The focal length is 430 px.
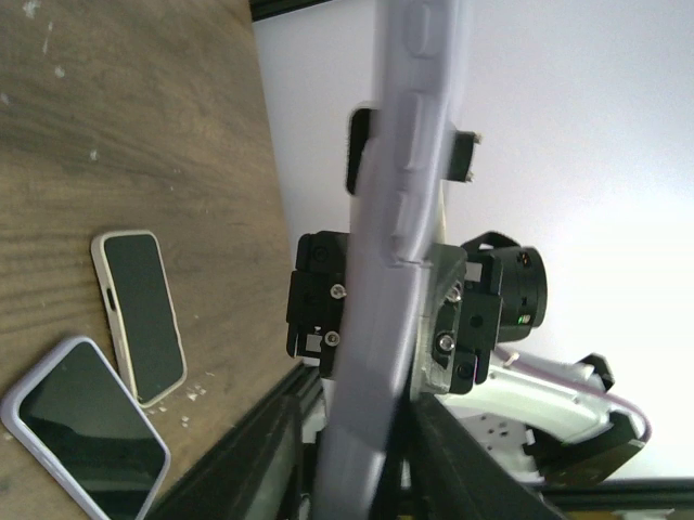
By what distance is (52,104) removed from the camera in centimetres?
32.8

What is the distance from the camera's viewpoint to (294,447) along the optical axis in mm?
94

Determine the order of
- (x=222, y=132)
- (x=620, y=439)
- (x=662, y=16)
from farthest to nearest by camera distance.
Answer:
(x=662, y=16)
(x=222, y=132)
(x=620, y=439)

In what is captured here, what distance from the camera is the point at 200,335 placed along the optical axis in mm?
479

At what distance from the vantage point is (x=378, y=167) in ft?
0.223

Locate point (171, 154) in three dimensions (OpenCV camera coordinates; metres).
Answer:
(-0.202, -0.123, 0.477)

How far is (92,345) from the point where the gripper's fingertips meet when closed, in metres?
0.297

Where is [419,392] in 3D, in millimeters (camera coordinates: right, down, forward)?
(14, 27, 87)

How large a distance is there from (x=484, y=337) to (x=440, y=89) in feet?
0.539

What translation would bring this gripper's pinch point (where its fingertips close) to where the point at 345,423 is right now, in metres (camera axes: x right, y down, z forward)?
(-0.002, -0.006, -0.019)

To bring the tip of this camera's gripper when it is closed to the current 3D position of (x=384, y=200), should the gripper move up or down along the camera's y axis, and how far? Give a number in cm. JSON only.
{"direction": "up", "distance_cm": 4.5}

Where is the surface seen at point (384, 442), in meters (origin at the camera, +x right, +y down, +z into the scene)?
(0.006, 0.032, 0.076)

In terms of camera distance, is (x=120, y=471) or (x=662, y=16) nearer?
(x=120, y=471)

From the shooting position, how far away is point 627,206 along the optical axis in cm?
74.6

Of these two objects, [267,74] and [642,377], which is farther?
[267,74]

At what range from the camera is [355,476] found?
7.8cm

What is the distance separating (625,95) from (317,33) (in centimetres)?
57.9

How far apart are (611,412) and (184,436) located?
0.406 metres

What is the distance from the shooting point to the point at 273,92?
0.854m

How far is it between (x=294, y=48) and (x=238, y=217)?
0.431 meters

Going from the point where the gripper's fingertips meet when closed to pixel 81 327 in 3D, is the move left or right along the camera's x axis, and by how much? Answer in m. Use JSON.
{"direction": "left", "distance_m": 0.208}

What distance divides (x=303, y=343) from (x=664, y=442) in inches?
33.59

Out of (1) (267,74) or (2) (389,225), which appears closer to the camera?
(2) (389,225)

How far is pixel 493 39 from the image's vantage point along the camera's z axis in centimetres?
77.3

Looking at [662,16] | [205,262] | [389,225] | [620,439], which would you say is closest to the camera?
[389,225]

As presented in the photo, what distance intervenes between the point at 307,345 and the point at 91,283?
0.743ft

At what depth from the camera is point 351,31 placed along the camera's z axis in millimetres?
821
